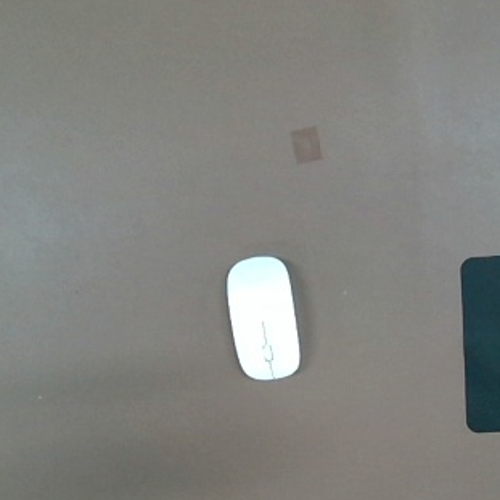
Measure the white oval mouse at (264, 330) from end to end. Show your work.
Real size ≈ 10.9 cm
Endpoints: (254, 258), (271, 378)
Size in the image = √((271 − 254)² + (378 − 258)²) = 121 px
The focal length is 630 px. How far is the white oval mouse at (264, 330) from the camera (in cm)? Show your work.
Depth = focal length × real size ÷ size in the image = 630 × 10.9 ÷ 121 = 56.8 cm
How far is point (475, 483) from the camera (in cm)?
58.4
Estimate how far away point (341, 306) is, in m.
0.57
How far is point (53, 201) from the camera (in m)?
0.57
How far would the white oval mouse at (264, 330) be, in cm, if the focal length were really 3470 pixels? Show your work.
Depth = focal length × real size ÷ size in the image = 3470 × 10.9 ÷ 121 = 312.6 cm
